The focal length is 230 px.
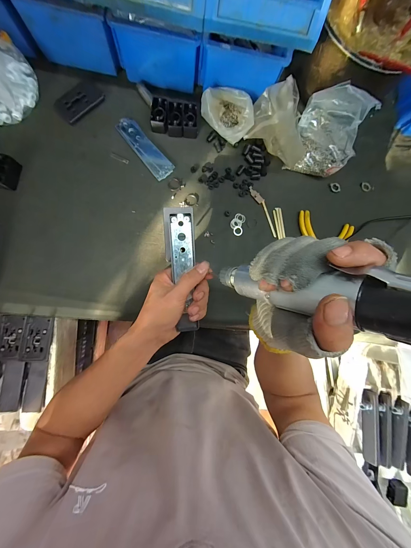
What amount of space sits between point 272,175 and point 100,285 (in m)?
0.415

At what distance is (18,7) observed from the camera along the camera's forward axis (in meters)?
0.356

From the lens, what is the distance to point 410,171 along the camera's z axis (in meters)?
0.521

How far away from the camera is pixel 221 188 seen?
467 mm

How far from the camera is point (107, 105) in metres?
0.451

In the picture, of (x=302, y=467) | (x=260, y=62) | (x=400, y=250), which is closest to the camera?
(x=302, y=467)

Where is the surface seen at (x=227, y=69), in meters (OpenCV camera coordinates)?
(0.041, -0.377, 0.418)

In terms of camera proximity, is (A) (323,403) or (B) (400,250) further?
(A) (323,403)

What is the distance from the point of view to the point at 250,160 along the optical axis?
47.1 cm

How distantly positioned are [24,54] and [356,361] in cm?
99.3

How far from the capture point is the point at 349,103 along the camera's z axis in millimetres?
376

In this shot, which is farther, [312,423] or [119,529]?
[312,423]

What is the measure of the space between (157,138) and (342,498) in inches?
23.70

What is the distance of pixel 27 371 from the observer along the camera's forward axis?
448 millimetres

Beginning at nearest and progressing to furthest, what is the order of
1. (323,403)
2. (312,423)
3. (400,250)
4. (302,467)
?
(302,467) → (312,423) → (400,250) → (323,403)

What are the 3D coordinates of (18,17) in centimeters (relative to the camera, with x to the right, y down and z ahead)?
(-31.1, -42.7, 37.6)

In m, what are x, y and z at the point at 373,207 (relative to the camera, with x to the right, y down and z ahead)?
(0.375, -0.148, 0.504)

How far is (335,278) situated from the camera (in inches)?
6.32

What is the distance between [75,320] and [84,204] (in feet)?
0.852

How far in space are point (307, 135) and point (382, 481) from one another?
90.4cm

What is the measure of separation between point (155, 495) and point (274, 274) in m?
0.246

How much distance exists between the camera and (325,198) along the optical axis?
0.486 metres
